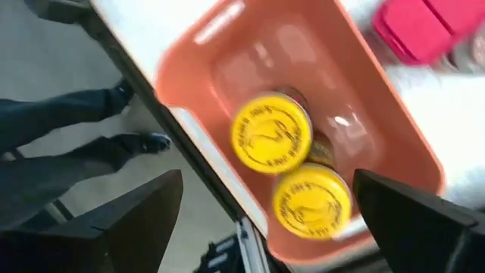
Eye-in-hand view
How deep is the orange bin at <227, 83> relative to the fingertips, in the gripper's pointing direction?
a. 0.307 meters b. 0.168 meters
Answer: b.
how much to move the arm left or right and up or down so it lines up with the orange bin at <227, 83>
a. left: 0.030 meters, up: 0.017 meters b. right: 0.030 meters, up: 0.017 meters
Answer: a.
